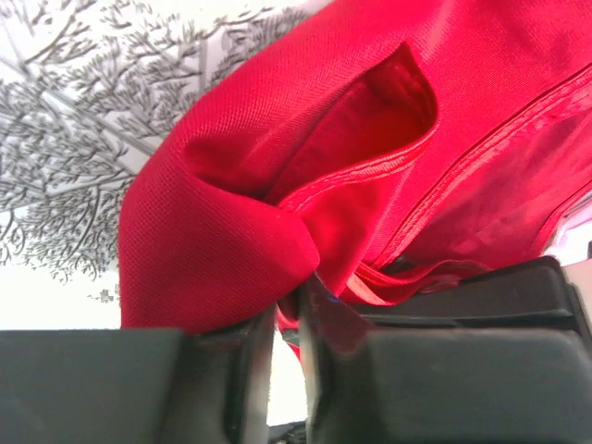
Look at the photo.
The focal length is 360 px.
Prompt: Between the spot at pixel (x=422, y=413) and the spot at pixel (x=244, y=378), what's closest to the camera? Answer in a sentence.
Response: Comparing how far the spot at pixel (x=422, y=413) and the spot at pixel (x=244, y=378) are from the camera, the nearer is the spot at pixel (x=422, y=413).

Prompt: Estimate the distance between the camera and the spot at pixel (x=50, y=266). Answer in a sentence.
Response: The distance from the camera to the spot at pixel (x=50, y=266) is 0.10m.

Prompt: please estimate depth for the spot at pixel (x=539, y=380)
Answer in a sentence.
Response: Along the camera's viewing axis, the spot at pixel (x=539, y=380) is 0.03m out.

